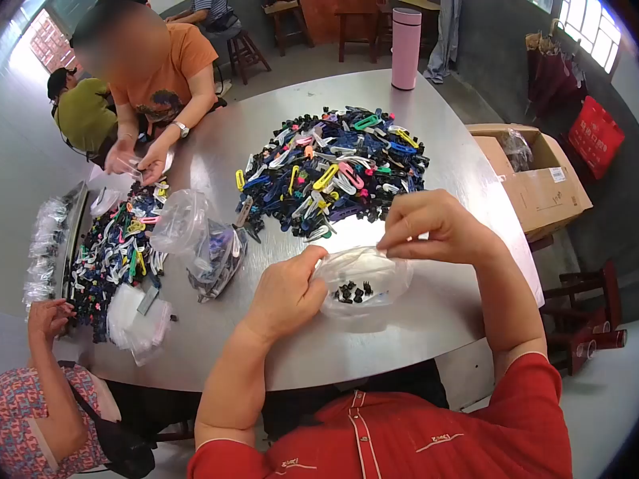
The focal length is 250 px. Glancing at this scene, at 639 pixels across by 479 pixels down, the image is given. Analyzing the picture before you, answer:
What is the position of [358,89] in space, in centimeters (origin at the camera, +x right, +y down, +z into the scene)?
(10.4, -38.1, 53.7)

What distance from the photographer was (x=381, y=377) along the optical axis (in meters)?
0.49

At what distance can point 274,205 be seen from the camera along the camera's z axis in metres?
0.43

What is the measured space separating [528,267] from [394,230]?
35.3 cm

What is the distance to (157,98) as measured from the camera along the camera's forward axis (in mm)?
550

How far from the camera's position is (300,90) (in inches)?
22.12

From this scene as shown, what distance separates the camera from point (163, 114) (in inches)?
24.76

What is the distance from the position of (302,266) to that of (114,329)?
1.480 feet

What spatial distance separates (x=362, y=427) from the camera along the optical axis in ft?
0.86

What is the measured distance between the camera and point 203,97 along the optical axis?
551 millimetres

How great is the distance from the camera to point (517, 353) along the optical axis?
0.24m

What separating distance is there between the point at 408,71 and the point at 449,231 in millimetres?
499

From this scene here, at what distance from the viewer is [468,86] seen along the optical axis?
1503mm

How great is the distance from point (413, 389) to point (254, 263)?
464 millimetres

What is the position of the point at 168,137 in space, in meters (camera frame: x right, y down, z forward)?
(-0.367, -0.254, 0.482)

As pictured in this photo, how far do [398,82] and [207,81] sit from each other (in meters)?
0.52

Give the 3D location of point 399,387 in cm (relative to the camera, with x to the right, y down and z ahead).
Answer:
(19.4, 34.6, 48.0)

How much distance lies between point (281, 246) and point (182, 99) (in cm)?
58.4
